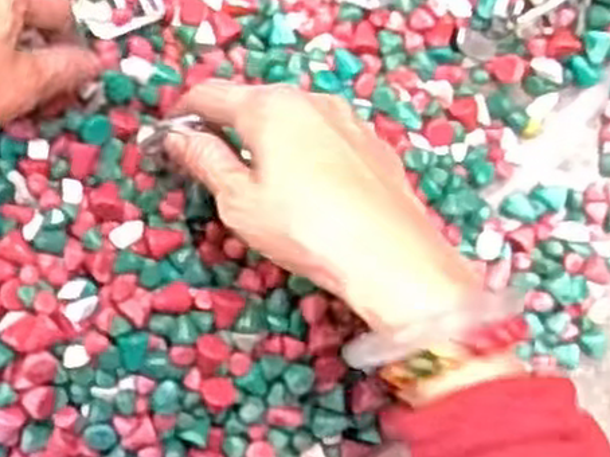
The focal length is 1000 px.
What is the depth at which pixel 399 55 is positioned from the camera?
0.501 m

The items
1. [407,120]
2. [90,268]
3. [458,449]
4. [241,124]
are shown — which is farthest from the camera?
[407,120]

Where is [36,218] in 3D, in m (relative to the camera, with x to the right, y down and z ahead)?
(-0.118, -0.004, 0.429)

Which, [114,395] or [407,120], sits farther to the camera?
[407,120]

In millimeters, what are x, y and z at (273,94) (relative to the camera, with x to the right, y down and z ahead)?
(-12, -50, 377)

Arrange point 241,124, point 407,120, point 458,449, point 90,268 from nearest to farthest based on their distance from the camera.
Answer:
point 458,449, point 241,124, point 90,268, point 407,120

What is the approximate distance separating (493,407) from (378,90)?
20.9 cm

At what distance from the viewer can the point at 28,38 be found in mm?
396

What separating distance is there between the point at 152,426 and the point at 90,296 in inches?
2.54

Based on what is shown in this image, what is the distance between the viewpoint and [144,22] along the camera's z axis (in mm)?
464

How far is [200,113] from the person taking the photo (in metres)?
0.406

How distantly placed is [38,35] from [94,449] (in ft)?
0.597

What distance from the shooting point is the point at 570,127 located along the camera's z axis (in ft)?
1.727

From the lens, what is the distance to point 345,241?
35.2 cm

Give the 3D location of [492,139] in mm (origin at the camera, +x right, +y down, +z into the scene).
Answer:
(94, -46, 522)

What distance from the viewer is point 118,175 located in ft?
1.454

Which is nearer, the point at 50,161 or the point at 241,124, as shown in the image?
the point at 241,124

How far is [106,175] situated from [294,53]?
11.6 cm

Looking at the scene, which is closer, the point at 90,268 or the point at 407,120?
the point at 90,268

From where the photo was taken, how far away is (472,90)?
52.0cm

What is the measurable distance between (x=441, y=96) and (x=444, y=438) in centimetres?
23.0

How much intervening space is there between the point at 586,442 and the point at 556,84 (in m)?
0.249

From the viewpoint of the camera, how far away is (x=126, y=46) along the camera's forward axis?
47.2cm
